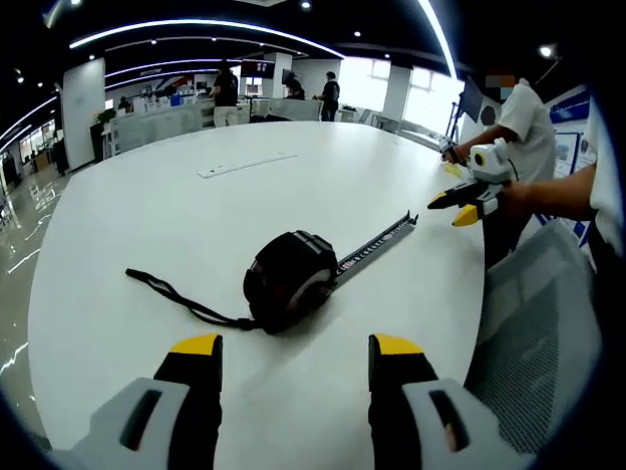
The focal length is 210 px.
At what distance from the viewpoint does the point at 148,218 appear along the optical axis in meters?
0.28

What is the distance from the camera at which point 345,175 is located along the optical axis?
530mm

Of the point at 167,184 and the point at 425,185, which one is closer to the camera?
the point at 167,184

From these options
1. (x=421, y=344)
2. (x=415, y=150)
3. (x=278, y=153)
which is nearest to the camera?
(x=421, y=344)

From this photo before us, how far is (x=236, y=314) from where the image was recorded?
18.8 centimetres

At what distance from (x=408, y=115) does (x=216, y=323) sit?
19.081 ft

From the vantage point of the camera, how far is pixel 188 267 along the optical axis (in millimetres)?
221

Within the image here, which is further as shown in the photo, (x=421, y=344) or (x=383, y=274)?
(x=383, y=274)

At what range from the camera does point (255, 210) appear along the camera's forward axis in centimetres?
33.6

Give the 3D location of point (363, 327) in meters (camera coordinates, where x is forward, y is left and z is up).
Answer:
(0.198, -0.053, -0.095)

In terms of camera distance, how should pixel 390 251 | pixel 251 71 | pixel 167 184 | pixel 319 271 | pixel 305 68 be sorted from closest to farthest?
pixel 319 271, pixel 390 251, pixel 167 184, pixel 251 71, pixel 305 68

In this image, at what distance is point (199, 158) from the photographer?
519 mm

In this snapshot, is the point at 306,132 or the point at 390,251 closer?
the point at 390,251

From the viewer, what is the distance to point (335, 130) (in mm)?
1141

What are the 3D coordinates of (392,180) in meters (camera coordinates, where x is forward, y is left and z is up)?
(0.570, -0.231, 0.159)

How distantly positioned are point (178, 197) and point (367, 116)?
5.71 metres

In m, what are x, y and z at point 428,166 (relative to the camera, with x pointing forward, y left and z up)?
(0.885, -0.566, 0.337)

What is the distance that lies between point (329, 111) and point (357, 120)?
1730mm

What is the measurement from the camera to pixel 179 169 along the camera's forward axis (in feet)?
1.46

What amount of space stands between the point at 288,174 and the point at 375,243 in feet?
0.91

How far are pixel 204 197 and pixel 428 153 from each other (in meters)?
1.48

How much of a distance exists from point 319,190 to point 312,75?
7170 mm

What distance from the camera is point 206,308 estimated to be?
172 millimetres
